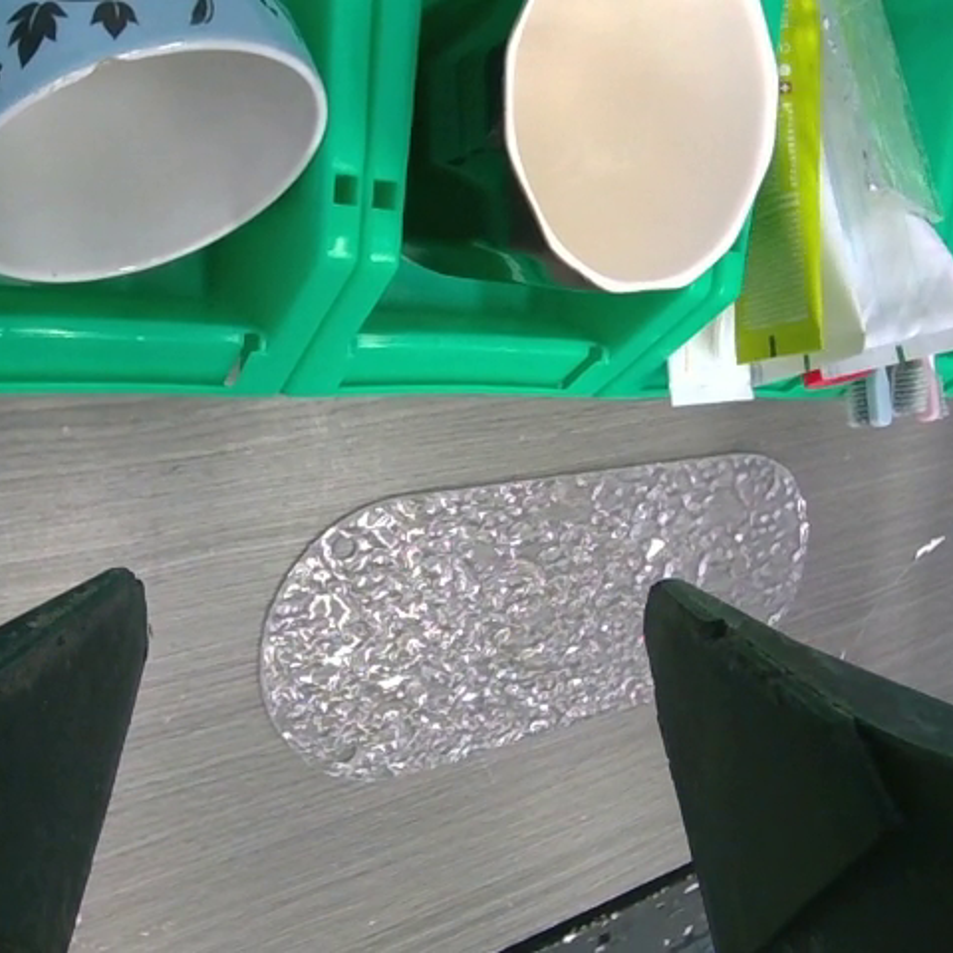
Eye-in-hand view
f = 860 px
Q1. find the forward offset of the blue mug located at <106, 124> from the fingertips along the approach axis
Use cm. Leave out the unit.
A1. 10.6

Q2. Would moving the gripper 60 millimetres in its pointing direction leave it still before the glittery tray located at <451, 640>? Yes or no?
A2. Yes

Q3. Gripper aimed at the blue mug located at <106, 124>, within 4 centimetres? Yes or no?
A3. No

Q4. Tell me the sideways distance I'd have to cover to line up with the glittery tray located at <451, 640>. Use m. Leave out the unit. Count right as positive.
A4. 0.021

